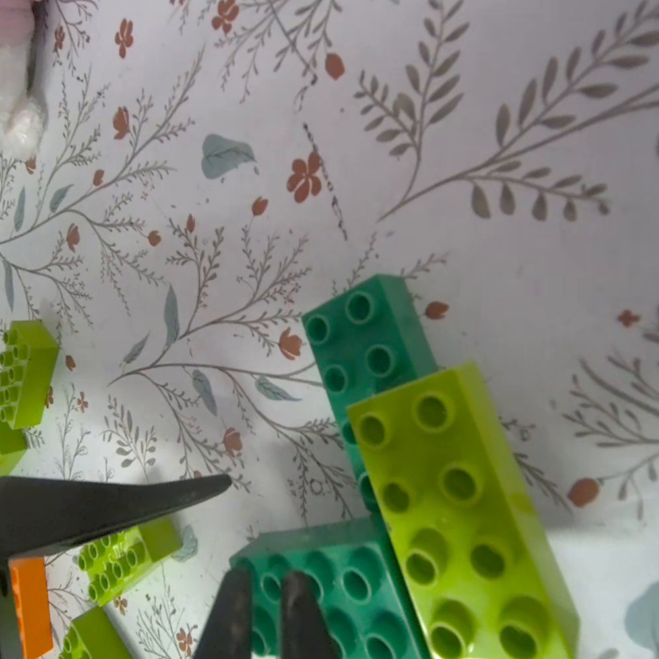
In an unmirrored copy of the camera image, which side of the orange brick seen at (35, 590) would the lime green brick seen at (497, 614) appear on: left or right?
Right.
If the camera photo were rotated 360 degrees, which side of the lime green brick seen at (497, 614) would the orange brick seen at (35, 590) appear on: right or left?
Left.
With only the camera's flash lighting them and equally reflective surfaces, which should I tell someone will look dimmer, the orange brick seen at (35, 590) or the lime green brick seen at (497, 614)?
The orange brick.
